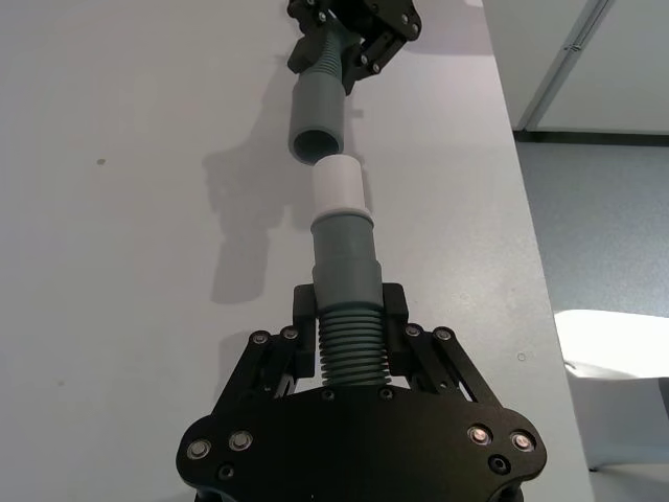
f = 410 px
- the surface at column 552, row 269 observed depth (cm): 112
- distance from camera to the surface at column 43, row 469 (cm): 21
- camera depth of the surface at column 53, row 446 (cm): 21
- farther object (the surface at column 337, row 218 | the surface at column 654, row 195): surface at column 654, row 195
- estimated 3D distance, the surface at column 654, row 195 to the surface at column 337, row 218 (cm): 147
